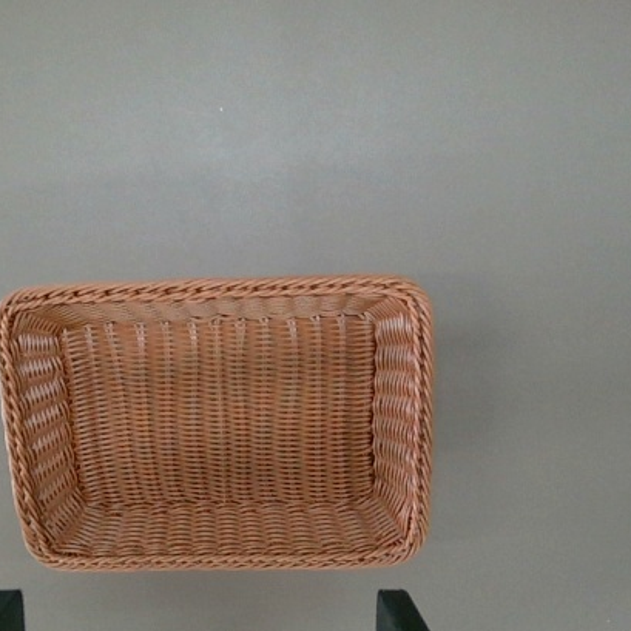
The real-world length of the brown basket comes to approximately 34.0 centimeters.
The width of the brown basket is 23.8 centimeters.
